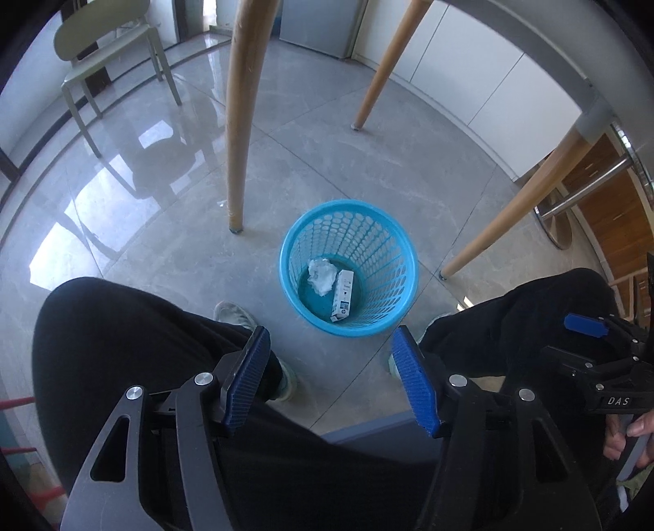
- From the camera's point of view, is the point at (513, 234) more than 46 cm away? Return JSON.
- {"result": true}
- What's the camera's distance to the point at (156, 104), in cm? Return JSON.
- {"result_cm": 80.3}
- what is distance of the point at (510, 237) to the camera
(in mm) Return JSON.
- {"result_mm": 906}
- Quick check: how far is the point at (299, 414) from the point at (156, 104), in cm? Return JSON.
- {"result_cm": 144.2}
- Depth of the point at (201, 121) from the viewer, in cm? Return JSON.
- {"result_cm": 80.3}
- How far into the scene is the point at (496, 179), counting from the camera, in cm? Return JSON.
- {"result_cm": 99.8}
